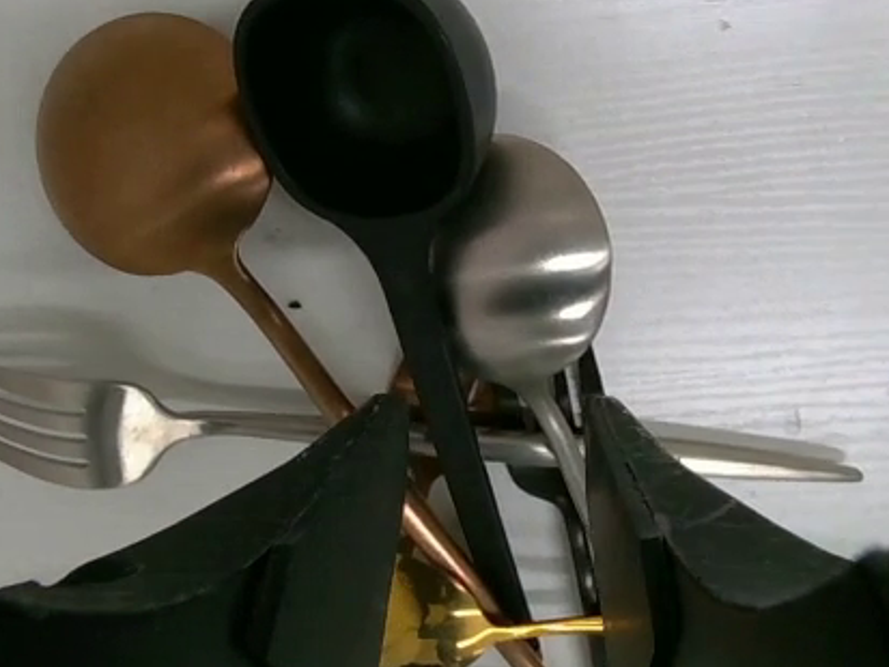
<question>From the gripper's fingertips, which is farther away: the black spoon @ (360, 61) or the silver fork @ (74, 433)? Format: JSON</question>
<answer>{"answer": "silver fork"}</answer>
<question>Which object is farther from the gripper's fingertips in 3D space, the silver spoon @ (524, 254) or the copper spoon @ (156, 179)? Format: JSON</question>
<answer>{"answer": "copper spoon"}</answer>
